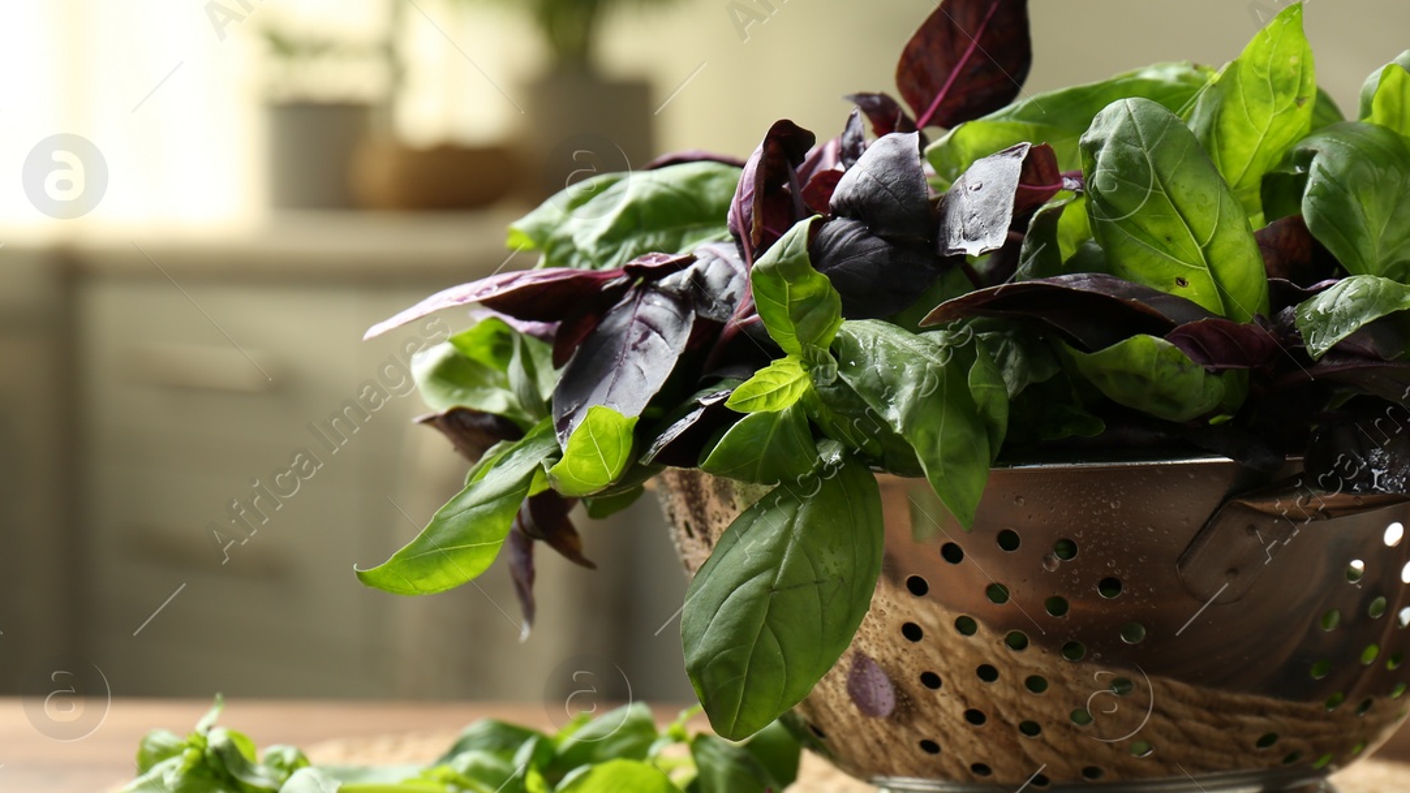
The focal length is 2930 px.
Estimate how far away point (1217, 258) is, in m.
0.675
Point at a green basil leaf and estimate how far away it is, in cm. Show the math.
Pixel: (1064, 115)
Opposite edges: (928, 159), (1209, 70)
Apparent size = √((1209 - 928)² + (159 - 70)²) = 295 px
Real size ≈ 7.3 cm
Depth = focal length × real size / apparent size = 2930 × 7.3 / 295 = 72.5 cm
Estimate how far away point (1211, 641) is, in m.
0.710
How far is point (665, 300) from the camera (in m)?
0.694
